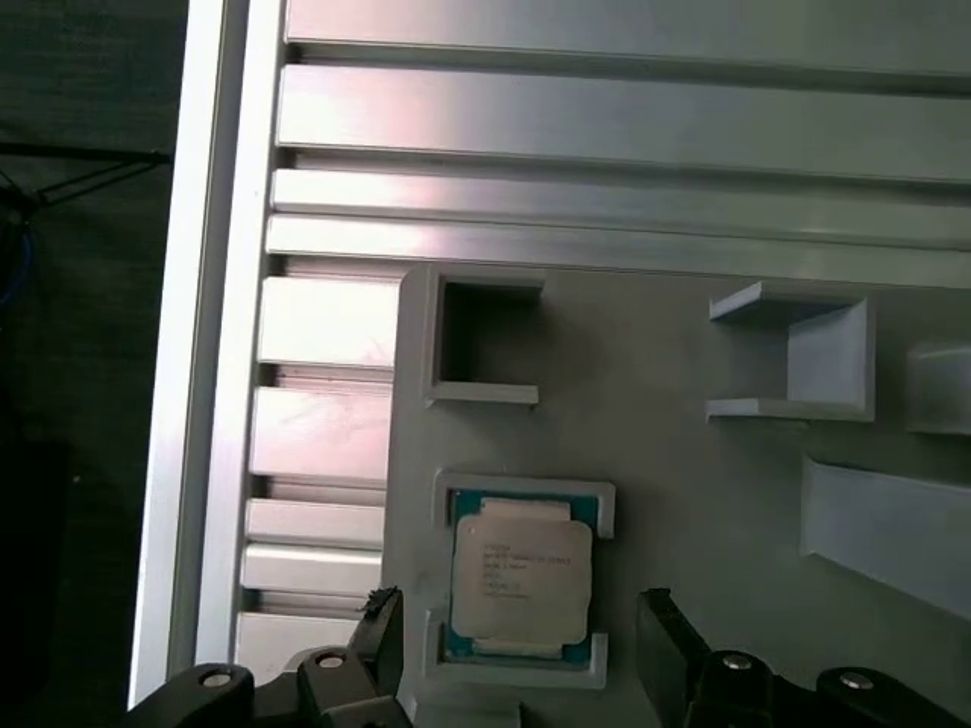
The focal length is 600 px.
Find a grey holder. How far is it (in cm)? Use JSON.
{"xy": [807, 348], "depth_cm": 19.3}
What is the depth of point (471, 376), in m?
0.207
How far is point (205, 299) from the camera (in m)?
0.218
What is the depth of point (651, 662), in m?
0.131
